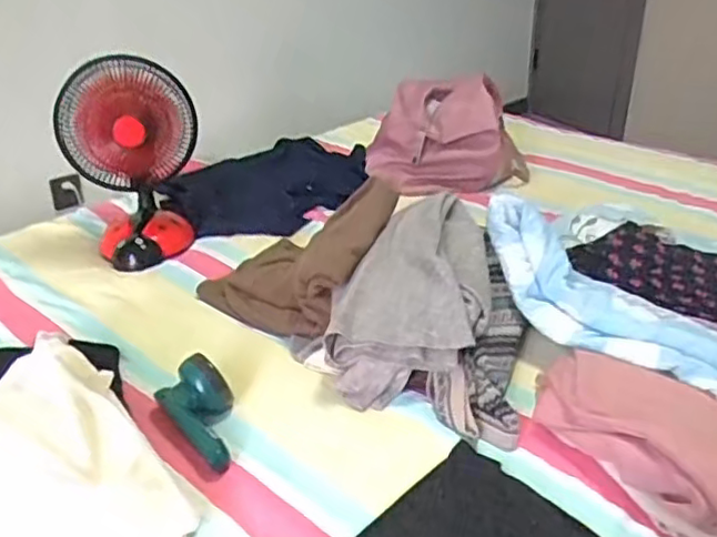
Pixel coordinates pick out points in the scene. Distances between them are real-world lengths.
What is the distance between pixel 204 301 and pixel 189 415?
0.890 feet

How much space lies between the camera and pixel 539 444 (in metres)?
0.77

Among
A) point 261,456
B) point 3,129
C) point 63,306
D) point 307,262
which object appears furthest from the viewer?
point 3,129

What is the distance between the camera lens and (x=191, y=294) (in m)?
1.04

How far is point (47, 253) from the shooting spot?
3.775 feet

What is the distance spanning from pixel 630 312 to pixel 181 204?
0.84m

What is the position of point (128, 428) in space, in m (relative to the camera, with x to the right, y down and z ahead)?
(-0.230, 0.160, 0.689)

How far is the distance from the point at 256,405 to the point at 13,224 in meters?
1.32

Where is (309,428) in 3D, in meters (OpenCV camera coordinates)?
(-0.057, 0.186, 0.798)

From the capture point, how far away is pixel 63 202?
6.001ft

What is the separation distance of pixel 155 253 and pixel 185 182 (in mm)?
254

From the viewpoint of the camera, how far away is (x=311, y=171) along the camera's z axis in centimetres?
142.8

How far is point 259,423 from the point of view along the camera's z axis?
795 millimetres

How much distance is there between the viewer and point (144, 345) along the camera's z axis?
0.94 metres

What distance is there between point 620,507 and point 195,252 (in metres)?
0.77

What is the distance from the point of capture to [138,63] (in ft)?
3.39

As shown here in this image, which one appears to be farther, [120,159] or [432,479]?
[120,159]

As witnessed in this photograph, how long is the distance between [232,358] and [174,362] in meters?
0.09

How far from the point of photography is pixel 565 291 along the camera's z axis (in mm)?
905

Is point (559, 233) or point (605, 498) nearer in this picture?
point (605, 498)

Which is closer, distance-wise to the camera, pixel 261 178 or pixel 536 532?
pixel 536 532

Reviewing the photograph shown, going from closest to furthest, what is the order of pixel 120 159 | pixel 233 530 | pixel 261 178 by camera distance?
1. pixel 233 530
2. pixel 120 159
3. pixel 261 178

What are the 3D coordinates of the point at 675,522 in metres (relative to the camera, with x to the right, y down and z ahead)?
(0.309, 0.248, 0.672)
